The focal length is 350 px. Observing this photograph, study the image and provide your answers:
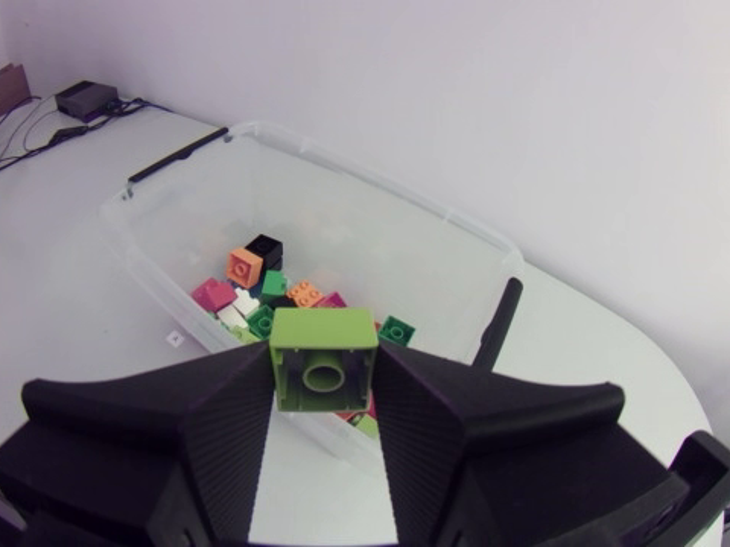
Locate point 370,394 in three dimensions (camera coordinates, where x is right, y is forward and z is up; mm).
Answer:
(2, 99, -36)

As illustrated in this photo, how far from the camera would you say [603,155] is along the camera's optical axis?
36.0 centimetres

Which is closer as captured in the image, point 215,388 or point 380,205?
point 215,388

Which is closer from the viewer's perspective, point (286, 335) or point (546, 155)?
point (286, 335)

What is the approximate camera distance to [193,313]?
168mm

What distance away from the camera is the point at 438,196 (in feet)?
1.73

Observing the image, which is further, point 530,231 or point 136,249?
point 530,231

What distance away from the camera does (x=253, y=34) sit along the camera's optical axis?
45.1 centimetres

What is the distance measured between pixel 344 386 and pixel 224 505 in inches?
2.08

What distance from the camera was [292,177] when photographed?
12.47 inches

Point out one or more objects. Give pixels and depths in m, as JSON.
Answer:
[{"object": "single lime-green brick", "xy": [323, 357], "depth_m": 0.091}]

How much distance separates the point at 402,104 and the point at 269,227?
0.26 m

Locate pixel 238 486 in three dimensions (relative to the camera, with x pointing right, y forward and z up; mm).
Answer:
(-26, 62, -48)

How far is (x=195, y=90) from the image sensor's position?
22.99 inches

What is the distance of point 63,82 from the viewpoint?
0.78m

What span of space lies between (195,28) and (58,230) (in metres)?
0.45

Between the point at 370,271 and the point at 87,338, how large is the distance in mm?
334

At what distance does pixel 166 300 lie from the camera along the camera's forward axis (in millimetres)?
176
